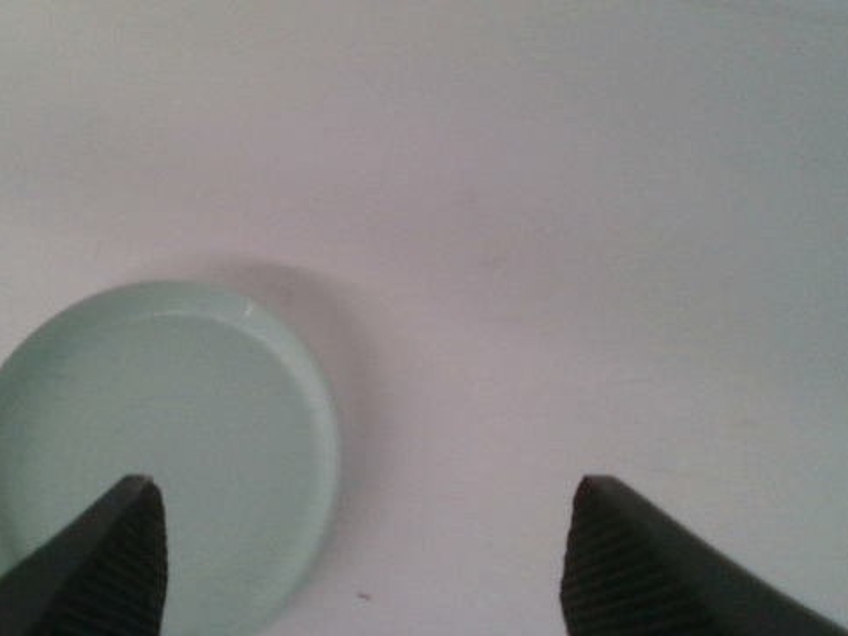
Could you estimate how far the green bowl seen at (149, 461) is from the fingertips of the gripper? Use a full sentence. The green bowl seen at (149, 461) is located 309 mm from the end effector's fingertips.
